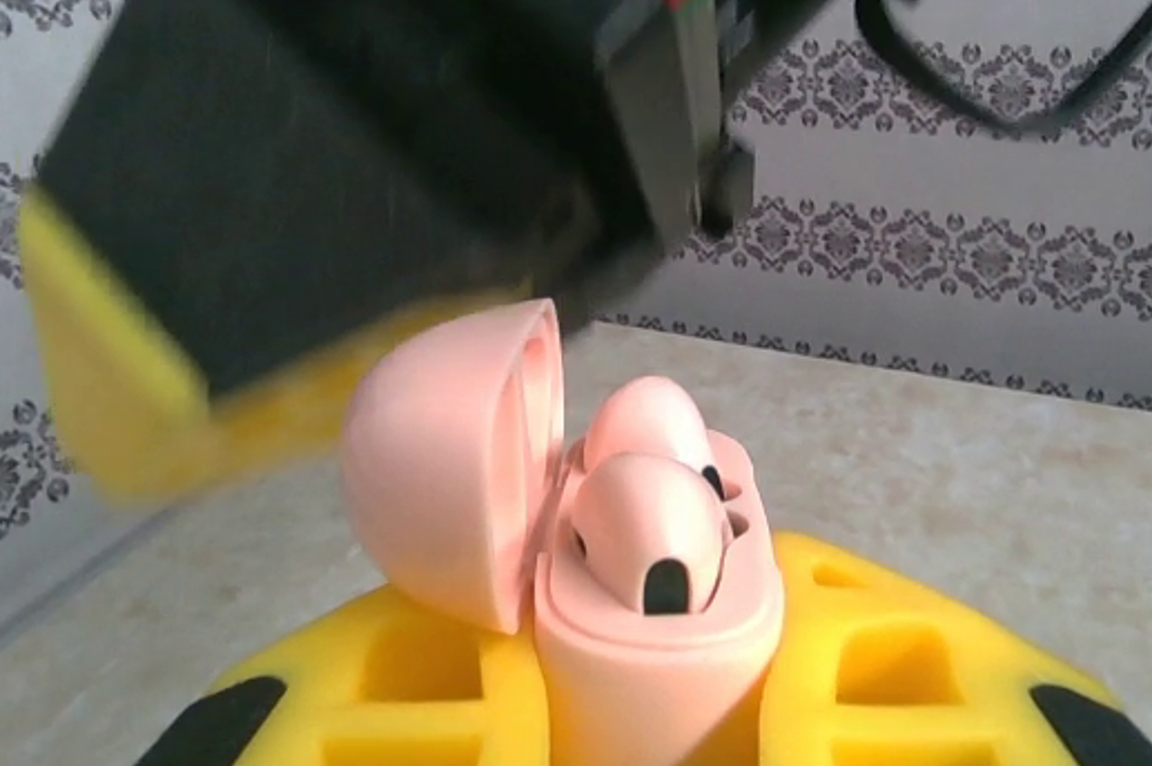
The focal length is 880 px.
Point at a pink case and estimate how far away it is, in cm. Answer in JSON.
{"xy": [462, 477], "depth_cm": 6.4}
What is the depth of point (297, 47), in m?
0.099
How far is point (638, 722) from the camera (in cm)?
6.4
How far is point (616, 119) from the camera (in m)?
0.082
